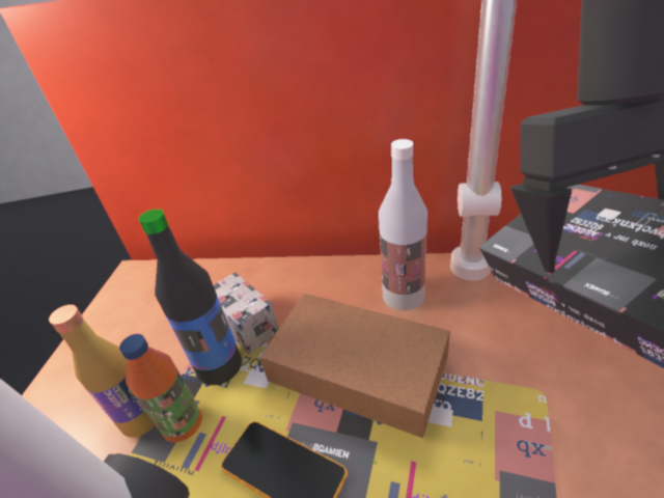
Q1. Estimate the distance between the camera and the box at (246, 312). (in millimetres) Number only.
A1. 682

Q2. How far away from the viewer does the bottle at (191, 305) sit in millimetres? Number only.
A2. 563

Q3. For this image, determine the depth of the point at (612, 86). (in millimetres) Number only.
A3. 230

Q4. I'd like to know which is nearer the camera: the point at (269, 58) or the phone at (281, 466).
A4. phone at (281, 466)

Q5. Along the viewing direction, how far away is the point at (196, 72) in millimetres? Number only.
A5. 720

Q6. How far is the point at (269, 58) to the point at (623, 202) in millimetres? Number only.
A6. 579

